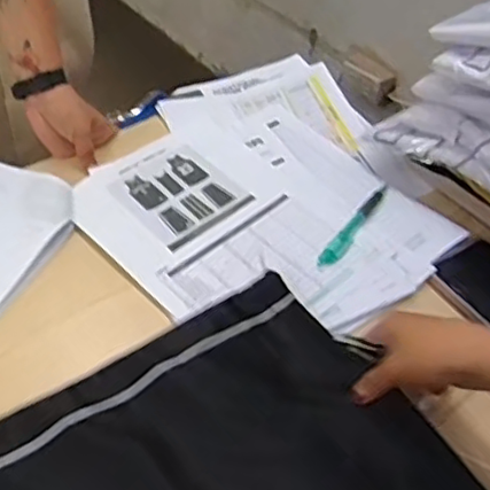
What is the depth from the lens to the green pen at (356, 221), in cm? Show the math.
Opposite edges: (386, 188), (318, 266)
Physical span across the line of sight ≈ 10.5 cm
Span in pixels = √((386 − 318)² + (266 − 188)²) = 103 px
Focal length ≈ 710 px
Distance from the camera = focal length × physical span ÷ span in pixels = 710 × 10.5 ÷ 103 = 72.4 cm
